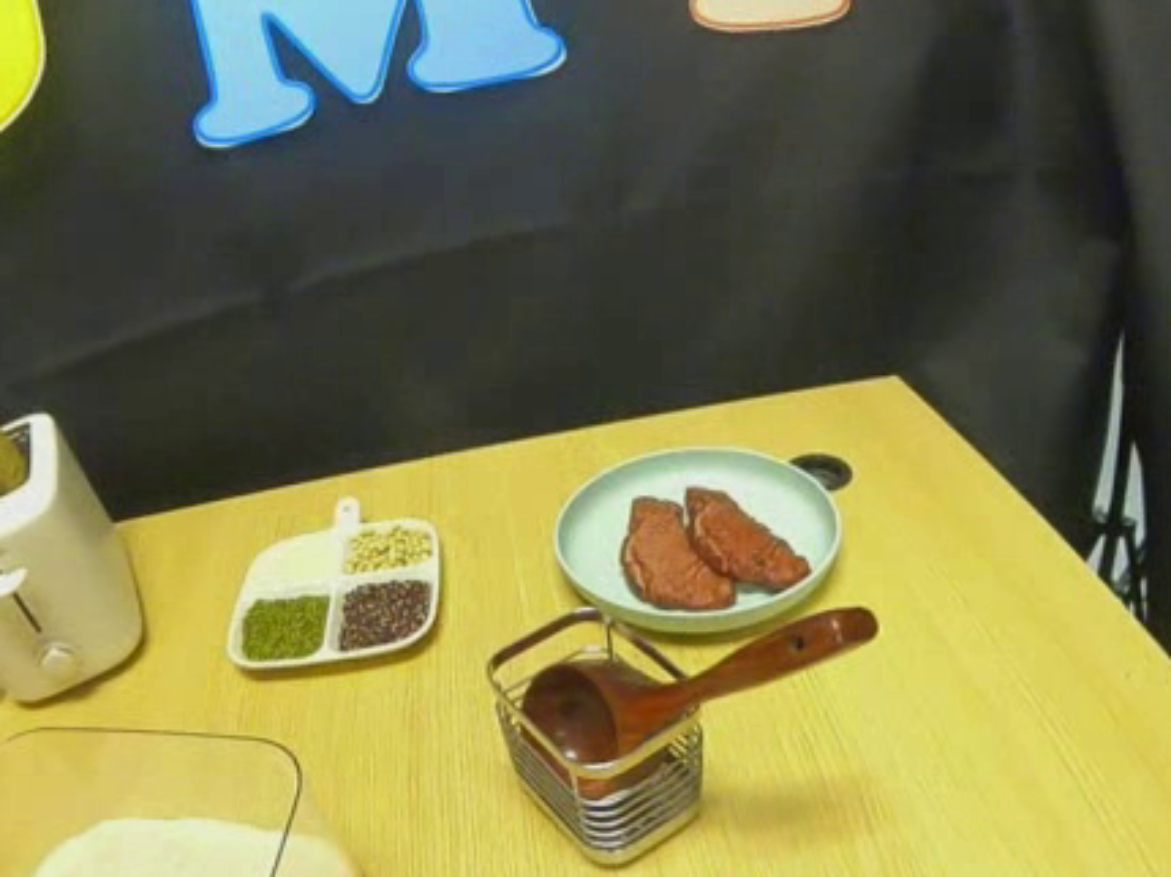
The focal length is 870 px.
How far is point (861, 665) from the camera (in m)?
0.499
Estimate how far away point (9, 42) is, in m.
0.559
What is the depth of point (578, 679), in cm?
42.7
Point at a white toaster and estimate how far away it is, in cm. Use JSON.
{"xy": [34, 573], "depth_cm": 54.4}
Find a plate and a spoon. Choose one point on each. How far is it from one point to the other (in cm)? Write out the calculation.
Plate: at (761, 477), depth ≈ 64.3 cm
Spoon: at (603, 709), depth ≈ 40.6 cm
Gap across the image ≈ 20.7 cm
Depth gap = 64.3 - 40.6 = 23.7 cm
Distance = √(gap across the image² + depth gap²) = √(20.7² + 23.7²) = 31.5 cm
